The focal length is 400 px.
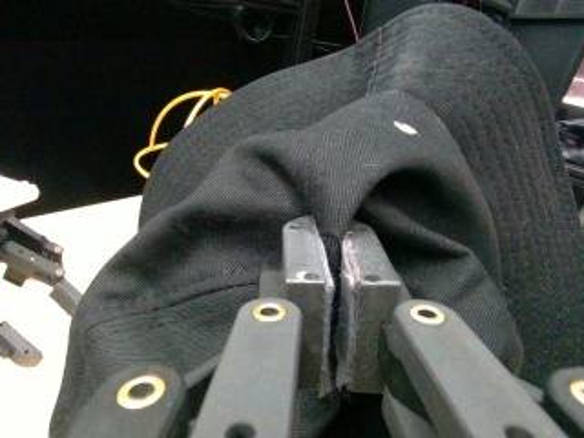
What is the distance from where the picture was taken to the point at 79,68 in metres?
1.116

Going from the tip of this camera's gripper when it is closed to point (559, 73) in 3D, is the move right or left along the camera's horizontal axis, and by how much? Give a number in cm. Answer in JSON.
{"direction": "right", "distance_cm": 88.4}

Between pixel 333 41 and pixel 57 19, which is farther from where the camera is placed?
pixel 333 41

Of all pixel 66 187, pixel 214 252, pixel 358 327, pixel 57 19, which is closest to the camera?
pixel 358 327

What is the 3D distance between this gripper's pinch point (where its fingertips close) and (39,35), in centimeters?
122.0

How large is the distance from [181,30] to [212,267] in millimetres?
1357

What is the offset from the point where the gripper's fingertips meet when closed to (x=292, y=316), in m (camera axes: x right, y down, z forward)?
(-0.006, 0.011, -0.041)

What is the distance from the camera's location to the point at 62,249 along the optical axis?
1.146 ft

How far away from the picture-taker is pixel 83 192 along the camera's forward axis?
1288 mm

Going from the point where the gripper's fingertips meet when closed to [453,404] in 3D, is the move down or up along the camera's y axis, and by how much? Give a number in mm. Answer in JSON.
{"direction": "down", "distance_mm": 18}

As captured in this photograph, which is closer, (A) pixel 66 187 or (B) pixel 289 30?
(A) pixel 66 187

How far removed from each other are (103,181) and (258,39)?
74.8 centimetres

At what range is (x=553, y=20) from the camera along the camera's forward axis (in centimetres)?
141.6

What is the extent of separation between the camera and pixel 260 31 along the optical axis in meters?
1.452

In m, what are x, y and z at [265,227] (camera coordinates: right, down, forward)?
(-0.008, 0.002, 0.115)

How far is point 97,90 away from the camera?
46.44 inches

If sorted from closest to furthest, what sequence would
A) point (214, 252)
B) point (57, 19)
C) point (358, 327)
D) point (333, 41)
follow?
point (358, 327) < point (214, 252) < point (57, 19) < point (333, 41)

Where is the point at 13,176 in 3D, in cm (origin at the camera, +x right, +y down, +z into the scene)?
(-80.4, -12.4, 112.2)

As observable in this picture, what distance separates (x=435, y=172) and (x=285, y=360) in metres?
0.074

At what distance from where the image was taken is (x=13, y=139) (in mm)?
1077

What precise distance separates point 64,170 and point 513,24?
184.2 cm

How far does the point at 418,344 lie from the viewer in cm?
6.5

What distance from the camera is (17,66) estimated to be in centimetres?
101.0

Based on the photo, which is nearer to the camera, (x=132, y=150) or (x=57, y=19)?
(x=57, y=19)

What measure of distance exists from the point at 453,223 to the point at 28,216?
1376 mm

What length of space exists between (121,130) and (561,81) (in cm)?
145.3

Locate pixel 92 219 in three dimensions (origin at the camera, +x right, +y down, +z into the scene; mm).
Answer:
(-316, 1, 620)
